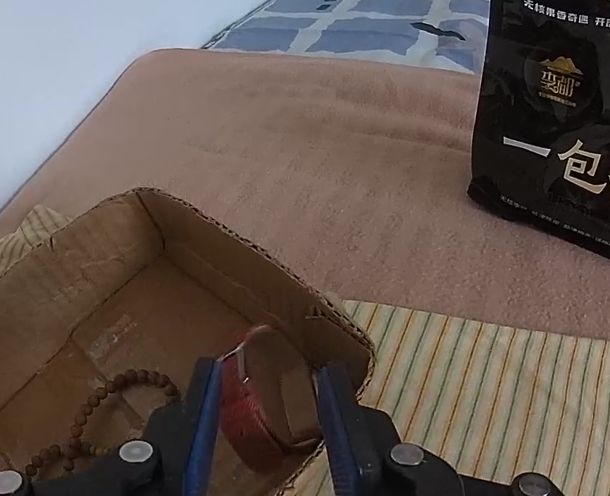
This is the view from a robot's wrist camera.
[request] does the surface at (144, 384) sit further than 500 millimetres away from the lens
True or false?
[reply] False
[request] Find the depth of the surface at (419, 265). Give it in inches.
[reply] It's about 9.9 inches away.
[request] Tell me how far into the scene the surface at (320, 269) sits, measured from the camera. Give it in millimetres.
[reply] Roughly 258 millimetres from the viewpoint.
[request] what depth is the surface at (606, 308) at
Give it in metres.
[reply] The depth is 0.214 metres.
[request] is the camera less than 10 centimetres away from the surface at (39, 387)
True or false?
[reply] False
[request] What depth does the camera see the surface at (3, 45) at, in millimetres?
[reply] Roughly 306 millimetres from the viewpoint.
